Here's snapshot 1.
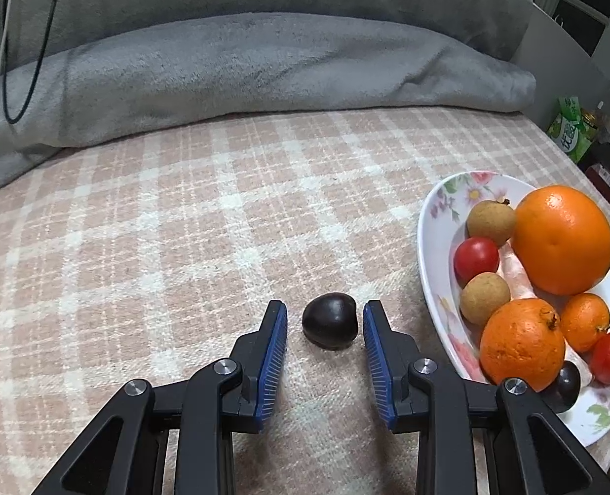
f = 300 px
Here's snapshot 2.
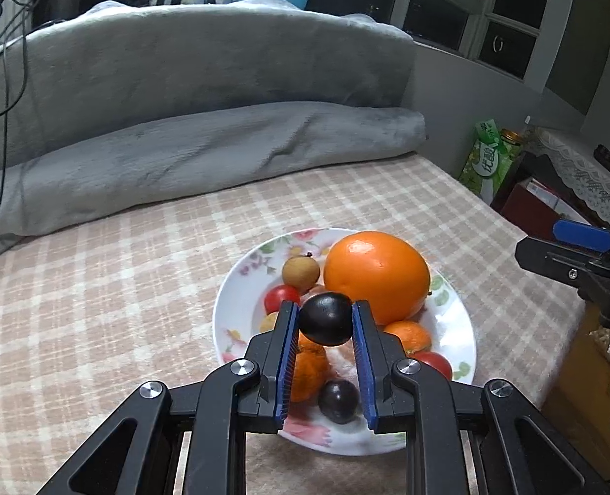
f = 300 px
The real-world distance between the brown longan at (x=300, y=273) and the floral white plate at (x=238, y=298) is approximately 0.05 metres.
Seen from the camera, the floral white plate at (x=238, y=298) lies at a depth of 0.20 metres.
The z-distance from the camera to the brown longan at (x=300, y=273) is 0.21 metres.
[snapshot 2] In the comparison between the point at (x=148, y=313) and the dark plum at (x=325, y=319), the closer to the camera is the dark plum at (x=325, y=319).
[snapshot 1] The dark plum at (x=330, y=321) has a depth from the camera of 0.12 metres.
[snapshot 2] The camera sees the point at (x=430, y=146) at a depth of 0.60 metres.
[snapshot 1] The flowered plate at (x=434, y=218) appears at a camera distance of 0.14 metres.
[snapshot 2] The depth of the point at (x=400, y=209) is 0.35 metres.
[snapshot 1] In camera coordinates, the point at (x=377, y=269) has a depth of 0.16 metres.
